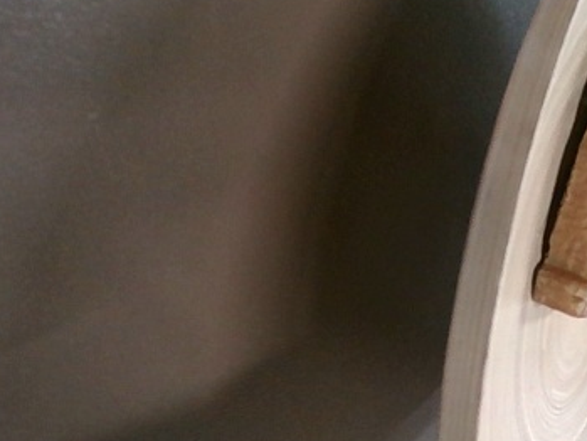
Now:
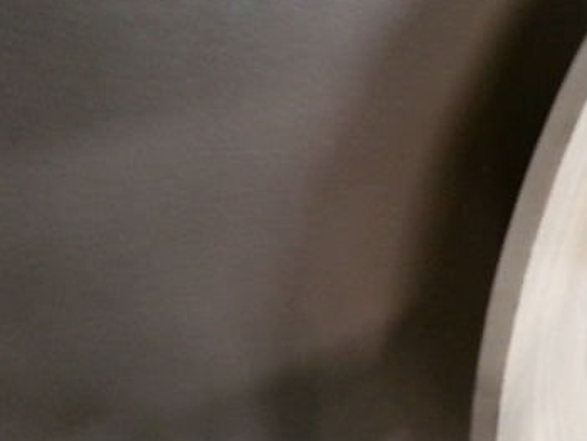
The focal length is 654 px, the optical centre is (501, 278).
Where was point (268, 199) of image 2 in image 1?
[12, 181]
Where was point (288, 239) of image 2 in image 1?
[45, 239]
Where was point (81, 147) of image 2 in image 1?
out of view
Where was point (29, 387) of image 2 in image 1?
out of view
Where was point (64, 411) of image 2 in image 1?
out of view
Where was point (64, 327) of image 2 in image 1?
out of view
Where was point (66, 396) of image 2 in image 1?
out of view
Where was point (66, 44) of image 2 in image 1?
out of view
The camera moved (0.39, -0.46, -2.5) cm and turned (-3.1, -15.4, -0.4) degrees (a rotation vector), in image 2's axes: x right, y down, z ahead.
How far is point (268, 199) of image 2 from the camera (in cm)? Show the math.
Match in image 1: (12, 181)
Lens distortion: too large to triangulate
Estimated depth ≈ 14.4 cm
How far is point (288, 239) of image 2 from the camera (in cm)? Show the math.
Match in image 1: (45, 239)
Lens distortion: too large to triangulate
Estimated depth ≈ 15.0 cm
